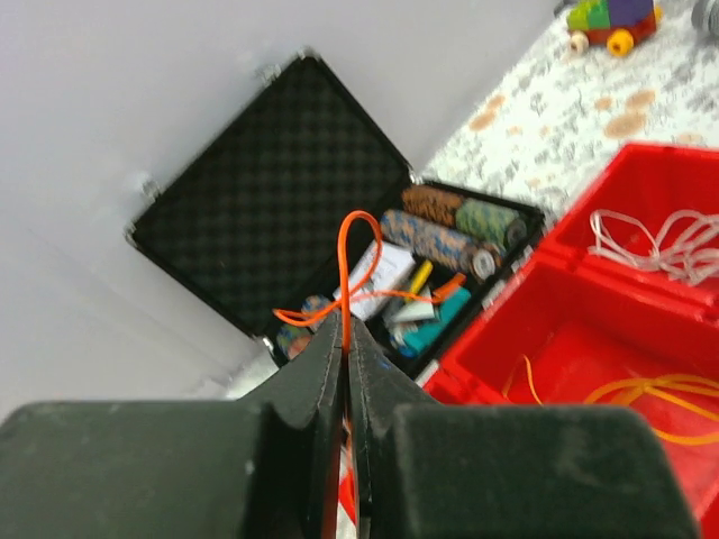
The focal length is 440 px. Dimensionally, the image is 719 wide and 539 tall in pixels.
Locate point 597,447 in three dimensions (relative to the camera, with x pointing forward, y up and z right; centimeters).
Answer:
(3.2, -1.3, 1.8)

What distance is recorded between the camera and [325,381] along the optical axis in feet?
0.29

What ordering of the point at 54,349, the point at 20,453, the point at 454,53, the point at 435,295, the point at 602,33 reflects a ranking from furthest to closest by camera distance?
the point at 454,53 > the point at 602,33 > the point at 54,349 > the point at 435,295 > the point at 20,453

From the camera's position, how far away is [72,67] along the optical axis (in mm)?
427

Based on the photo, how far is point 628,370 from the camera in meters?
0.32

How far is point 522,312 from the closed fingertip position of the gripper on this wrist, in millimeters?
234

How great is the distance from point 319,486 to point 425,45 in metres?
0.66

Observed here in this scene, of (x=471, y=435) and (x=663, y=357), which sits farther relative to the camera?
(x=663, y=357)

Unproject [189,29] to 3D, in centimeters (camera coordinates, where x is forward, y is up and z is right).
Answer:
(46.6, 26.1, -17.3)

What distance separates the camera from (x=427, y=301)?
17.67 inches

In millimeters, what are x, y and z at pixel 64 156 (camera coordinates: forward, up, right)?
(446, 120, -293)

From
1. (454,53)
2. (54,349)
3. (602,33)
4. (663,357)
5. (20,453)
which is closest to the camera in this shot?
(20,453)

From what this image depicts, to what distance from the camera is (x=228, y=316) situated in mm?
525

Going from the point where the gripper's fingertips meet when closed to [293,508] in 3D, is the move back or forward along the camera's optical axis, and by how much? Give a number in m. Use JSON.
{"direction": "back", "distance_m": 0.104}

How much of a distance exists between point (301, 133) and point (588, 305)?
0.36 metres

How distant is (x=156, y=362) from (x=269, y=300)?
16.5cm

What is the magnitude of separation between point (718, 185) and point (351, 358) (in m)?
0.35

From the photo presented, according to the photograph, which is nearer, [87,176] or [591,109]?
[87,176]

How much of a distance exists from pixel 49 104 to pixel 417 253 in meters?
0.40

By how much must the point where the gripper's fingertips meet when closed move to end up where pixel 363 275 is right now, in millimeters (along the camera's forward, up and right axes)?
(379, 16, 17)

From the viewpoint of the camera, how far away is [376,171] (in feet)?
1.86

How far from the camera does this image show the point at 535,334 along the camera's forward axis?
35.5 cm

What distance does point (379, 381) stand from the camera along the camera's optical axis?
0.291 ft

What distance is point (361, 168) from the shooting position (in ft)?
1.83

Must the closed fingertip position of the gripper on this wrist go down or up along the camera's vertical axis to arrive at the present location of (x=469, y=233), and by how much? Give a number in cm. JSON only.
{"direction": "up", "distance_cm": 6.1}

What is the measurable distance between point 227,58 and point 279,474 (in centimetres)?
54.2
